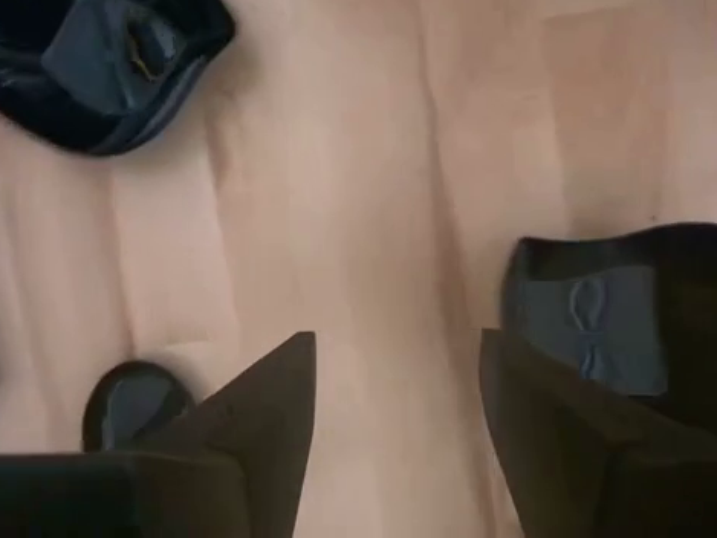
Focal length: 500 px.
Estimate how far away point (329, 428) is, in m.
0.205
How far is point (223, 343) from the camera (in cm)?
20.5
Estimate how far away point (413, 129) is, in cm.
19.6
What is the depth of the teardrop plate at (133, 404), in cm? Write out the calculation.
Actual span ≈ 4.4 cm
Edge pixels: (83, 428), (173, 376)
Apparent span = √((173 − 83)² + (428 − 376)²) = 104 px
Distance from the camera = focal length × actual span / apparent span = 500 × 4.4 / 104 = 21.2 cm
